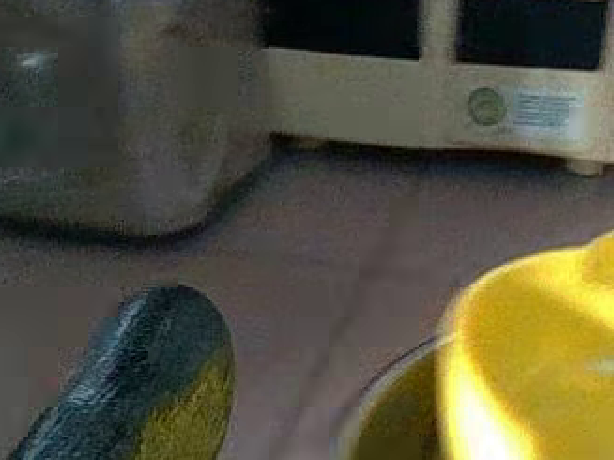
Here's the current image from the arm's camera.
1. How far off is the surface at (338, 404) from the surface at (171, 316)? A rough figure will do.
Around 156 millimetres.
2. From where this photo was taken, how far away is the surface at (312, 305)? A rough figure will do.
294 millimetres.
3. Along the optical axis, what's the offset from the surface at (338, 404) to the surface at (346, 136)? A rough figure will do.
154 millimetres farther.
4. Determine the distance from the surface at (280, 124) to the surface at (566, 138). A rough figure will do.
Roughly 144 millimetres.
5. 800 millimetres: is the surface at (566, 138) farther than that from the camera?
Nope.
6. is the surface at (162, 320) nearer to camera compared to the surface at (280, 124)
Yep.
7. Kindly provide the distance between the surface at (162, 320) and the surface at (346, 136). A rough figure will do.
Approximately 309 millimetres.
